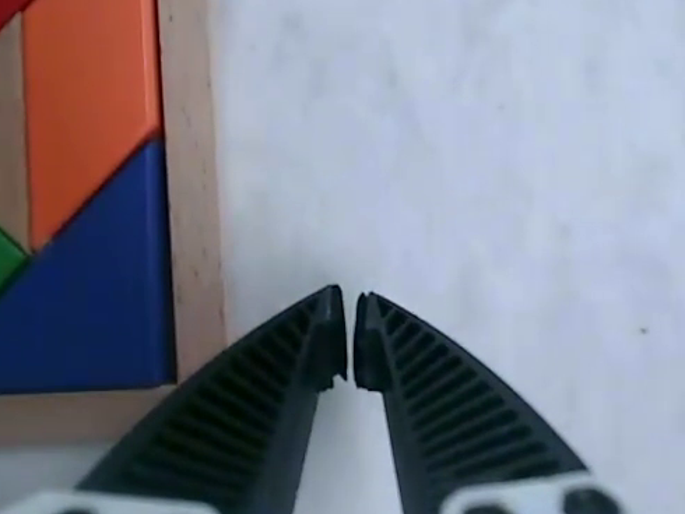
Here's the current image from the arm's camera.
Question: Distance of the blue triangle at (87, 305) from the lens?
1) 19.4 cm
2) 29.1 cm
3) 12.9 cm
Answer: 3

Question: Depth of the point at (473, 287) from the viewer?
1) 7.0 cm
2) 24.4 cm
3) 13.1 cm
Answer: 3

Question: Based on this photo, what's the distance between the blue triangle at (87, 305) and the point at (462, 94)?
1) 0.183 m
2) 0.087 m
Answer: 2

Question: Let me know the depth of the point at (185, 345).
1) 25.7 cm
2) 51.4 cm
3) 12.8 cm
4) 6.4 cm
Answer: 3

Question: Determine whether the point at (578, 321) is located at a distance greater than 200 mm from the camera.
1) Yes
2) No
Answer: 2

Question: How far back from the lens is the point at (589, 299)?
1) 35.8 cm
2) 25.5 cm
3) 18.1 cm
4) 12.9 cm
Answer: 4

